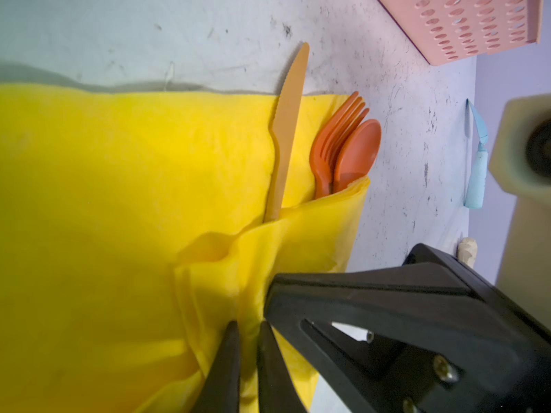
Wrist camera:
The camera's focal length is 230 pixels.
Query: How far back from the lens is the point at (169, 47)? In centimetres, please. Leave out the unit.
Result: 7.4
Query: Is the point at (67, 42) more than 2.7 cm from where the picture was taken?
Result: yep
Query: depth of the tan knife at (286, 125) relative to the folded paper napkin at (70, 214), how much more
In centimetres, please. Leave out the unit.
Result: 5.5
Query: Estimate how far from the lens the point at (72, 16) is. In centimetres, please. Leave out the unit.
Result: 5.6
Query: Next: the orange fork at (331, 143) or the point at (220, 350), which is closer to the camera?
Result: point at (220, 350)
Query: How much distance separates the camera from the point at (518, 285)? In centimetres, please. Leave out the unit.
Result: 10.6
